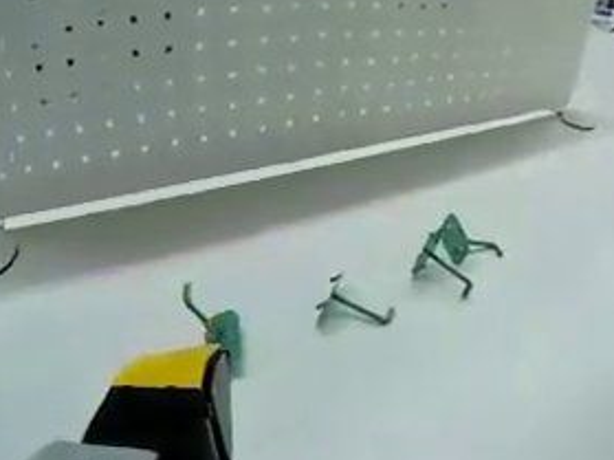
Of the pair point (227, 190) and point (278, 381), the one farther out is point (227, 190).
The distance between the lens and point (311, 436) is 9.0 in.
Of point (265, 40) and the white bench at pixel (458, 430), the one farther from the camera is point (265, 40).
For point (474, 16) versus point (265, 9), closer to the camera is point (265, 9).
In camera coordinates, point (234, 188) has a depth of 16.1 in.
